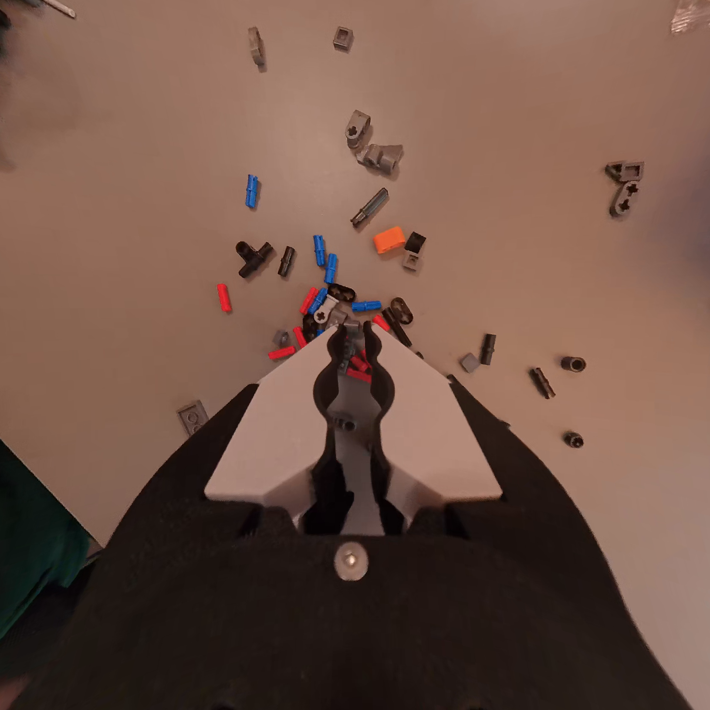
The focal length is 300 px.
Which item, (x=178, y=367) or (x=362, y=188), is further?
(x=178, y=367)

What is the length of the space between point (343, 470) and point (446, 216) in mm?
150

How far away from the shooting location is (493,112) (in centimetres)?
14.7

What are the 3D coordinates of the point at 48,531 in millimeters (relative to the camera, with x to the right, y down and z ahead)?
(-271, 156, 264)

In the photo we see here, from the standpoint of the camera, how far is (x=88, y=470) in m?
0.20

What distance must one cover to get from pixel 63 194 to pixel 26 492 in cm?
23.3

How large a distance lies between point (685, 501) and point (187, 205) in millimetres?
308

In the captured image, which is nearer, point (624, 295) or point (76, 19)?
point (624, 295)

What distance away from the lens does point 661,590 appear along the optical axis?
0.15 metres

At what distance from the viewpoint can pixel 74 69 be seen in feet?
0.57

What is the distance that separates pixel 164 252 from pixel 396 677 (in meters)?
0.21

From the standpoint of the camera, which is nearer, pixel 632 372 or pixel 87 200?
pixel 632 372

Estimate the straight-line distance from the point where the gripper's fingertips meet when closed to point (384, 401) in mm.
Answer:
59

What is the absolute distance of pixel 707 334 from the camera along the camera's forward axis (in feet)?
0.47

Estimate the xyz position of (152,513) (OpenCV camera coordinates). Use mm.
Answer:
(-41, 32, 60)

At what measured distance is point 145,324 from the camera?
182 millimetres

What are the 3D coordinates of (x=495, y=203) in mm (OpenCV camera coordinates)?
(71, -76, 151)

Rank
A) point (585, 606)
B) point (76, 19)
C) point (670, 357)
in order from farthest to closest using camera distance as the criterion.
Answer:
point (76, 19)
point (670, 357)
point (585, 606)

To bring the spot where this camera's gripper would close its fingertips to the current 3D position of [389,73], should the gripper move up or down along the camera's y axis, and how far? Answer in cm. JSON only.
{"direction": "up", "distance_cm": 12.9}

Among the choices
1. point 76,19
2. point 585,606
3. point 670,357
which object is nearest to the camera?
point 585,606

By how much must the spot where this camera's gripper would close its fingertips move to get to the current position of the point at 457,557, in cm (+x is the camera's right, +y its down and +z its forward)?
(1.7, 4.9, -10.2)

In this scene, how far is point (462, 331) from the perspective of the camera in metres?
0.16

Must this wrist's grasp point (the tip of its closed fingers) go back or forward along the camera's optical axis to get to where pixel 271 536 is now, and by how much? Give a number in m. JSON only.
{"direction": "back", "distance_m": 0.099}

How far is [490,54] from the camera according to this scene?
14.5 centimetres

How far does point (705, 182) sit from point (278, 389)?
21.1cm

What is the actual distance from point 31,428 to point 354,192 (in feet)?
0.84

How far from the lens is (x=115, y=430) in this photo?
190 mm
